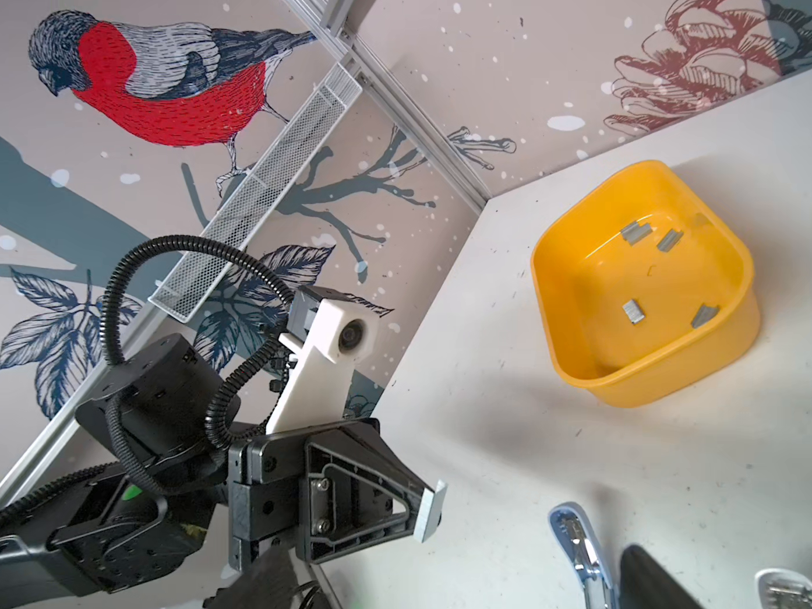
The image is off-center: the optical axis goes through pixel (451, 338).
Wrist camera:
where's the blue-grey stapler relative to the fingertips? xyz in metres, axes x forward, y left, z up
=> (0.181, -0.098, -0.122)
